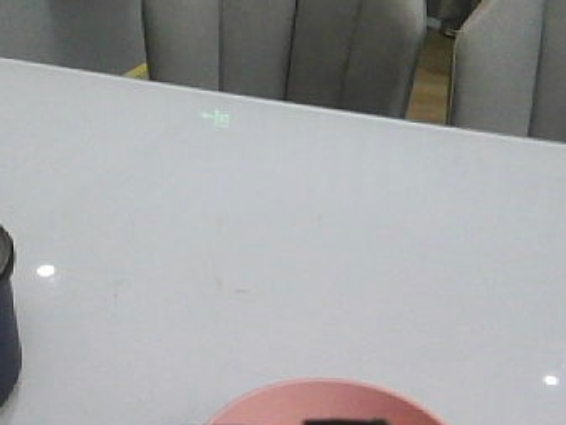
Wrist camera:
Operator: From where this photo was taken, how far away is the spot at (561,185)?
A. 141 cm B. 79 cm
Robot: B
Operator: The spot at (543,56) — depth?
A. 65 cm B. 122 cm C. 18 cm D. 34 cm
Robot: B
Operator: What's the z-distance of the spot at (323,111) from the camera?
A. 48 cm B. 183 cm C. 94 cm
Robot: C
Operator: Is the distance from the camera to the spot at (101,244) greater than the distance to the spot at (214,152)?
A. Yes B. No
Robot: B
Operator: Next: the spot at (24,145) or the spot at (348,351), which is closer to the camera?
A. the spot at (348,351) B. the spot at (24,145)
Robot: A
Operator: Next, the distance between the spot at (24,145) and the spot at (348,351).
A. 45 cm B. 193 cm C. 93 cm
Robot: A
